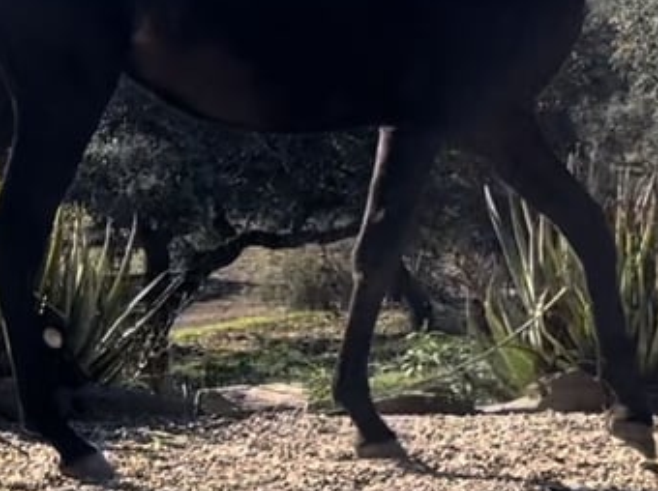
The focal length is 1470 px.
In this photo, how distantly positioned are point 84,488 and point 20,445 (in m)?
0.84

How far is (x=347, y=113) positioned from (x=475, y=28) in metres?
0.52

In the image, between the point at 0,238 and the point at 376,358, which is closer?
the point at 0,238

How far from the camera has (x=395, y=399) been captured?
7.23 meters

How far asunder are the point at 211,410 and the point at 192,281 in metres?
11.4

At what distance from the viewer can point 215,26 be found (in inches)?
191

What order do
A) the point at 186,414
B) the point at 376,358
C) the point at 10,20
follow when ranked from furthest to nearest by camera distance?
1. the point at 376,358
2. the point at 186,414
3. the point at 10,20

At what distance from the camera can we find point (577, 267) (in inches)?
281

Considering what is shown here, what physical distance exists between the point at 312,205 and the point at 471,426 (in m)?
10.8

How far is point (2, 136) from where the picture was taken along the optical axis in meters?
5.37

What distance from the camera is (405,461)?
5.48 m

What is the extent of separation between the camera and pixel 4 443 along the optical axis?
19.6 feet

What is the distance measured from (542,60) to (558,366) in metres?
2.54

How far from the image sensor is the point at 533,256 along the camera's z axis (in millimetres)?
7314

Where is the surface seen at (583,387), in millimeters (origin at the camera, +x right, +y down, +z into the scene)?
(1173, 652, 6935)

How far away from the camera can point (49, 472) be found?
5.46m

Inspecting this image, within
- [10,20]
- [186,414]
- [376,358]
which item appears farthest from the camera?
[376,358]

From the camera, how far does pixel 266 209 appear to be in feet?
56.5

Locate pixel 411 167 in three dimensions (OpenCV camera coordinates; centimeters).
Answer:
(28, -27, 507)

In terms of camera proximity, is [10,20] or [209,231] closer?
[10,20]

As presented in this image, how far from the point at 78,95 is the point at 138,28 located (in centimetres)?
31

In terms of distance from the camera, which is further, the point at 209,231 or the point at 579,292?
the point at 209,231

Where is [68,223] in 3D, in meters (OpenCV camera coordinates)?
(-1.28, -0.11, 7.21)
